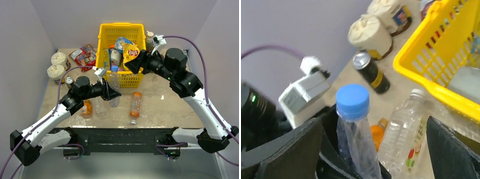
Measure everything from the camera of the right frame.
Of the spot at (403,113) and the spot at (421,13), which has the smaller depth? Tell me briefly.
The spot at (403,113) is the nearer one.
How far does the camera sit from the spot at (310,15)? Tell me briefly.
74.6 centimeters or so.
Could you estimate how far the spot at (439,113) is from the camera? Tell me briefly.
Looks like 57.6 centimeters.
Estimate depth: the spot at (241,2). Tell me briefly.
62.6 centimeters or so.
How far away from the viewer does the spot at (307,115) sit? Tell me briefly.
Roughly 27.4 centimeters.
i need the depth for the spot at (443,55)
Tell me briefly.
The depth is 47.8 centimeters.
The spot at (439,113) to the spot at (241,2), how far? Tell me briefly.
Around 60.5 centimeters.
